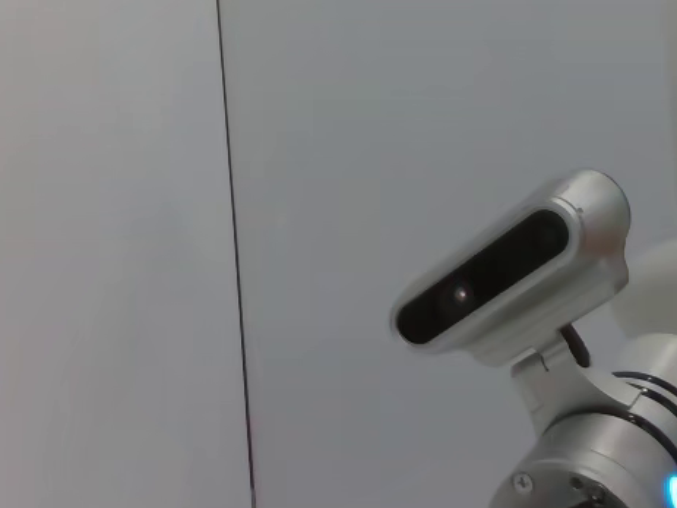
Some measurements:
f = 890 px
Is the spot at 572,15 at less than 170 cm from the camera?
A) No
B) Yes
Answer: B
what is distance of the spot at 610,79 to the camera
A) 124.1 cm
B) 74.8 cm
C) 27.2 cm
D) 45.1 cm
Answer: B
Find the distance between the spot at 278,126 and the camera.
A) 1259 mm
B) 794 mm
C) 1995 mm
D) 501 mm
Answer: B
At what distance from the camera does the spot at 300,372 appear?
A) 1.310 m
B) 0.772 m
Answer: B
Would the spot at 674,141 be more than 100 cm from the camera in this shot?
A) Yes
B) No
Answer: B
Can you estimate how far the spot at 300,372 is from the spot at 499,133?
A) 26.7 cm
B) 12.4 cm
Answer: A
